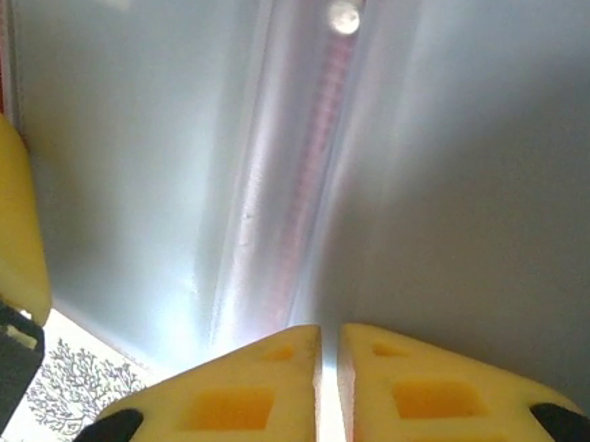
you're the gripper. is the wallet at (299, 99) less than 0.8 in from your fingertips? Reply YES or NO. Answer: NO.
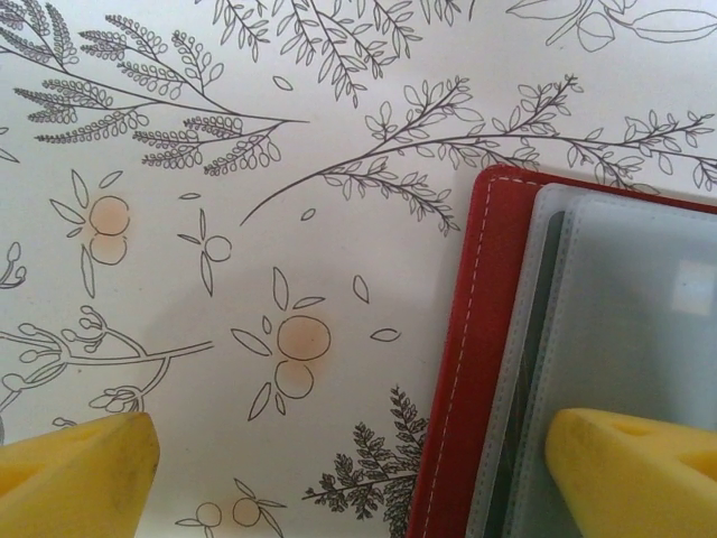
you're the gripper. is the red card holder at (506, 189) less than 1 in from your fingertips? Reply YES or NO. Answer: NO.
